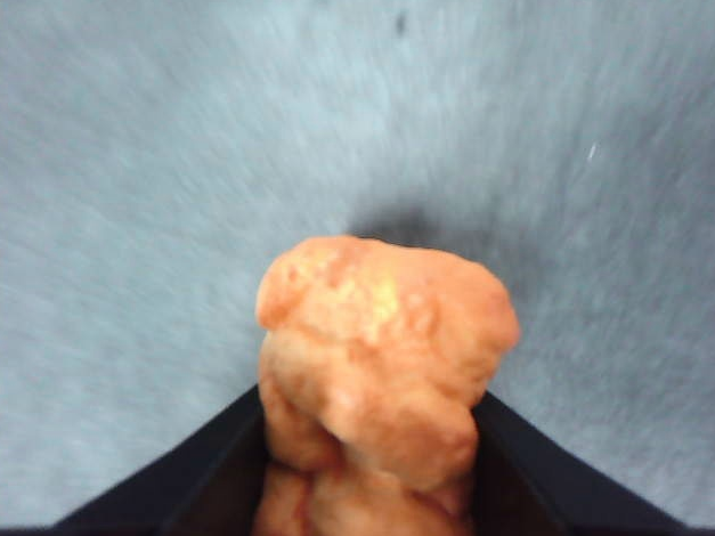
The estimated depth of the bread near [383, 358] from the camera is 0.09 m.
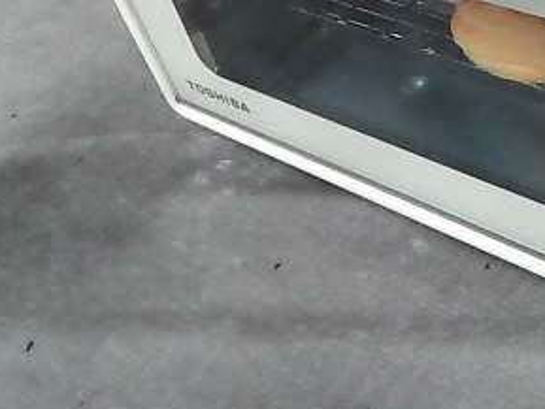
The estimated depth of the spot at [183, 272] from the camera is 0.43 m.
